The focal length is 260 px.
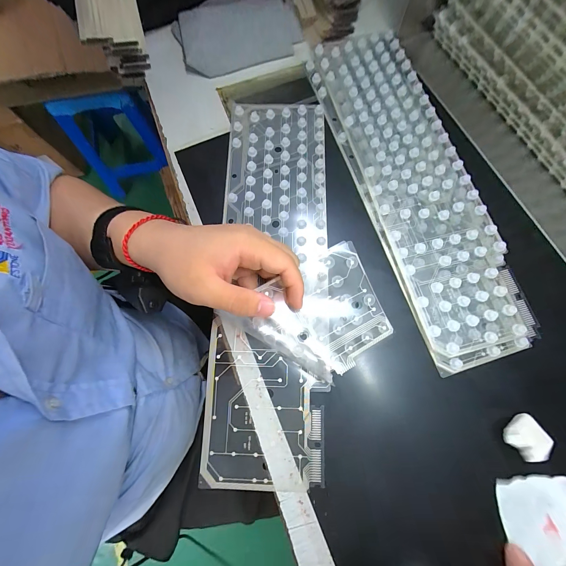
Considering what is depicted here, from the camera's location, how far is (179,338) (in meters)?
0.384

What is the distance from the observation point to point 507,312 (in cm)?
24.8

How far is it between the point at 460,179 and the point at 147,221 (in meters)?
0.329

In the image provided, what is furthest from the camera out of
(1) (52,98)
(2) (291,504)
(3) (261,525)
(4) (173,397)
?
(3) (261,525)

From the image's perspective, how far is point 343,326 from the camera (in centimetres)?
23.1

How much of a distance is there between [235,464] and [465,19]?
551mm

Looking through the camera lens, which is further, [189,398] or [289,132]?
[189,398]

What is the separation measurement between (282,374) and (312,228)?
5.83 inches

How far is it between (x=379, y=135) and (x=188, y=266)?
0.878ft

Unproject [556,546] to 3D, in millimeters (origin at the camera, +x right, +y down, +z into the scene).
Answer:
(212, 204, 200)

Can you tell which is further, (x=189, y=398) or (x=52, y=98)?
(x=52, y=98)

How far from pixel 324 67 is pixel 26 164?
366 mm

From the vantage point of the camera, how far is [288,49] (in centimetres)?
33.8

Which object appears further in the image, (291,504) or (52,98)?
(52,98)

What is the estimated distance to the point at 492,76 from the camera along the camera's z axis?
0.316m

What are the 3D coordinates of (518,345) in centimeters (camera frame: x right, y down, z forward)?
(22.1, 5.9, 24.3)

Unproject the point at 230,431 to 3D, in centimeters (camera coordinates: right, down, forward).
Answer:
(-4.6, 13.0, 22.6)

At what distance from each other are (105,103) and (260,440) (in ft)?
3.593

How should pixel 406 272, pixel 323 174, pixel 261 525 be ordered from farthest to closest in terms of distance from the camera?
pixel 261 525
pixel 323 174
pixel 406 272

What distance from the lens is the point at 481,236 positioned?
269 mm

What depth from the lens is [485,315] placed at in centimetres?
24.8

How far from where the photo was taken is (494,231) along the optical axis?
268 millimetres

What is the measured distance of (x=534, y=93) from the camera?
0.915 ft
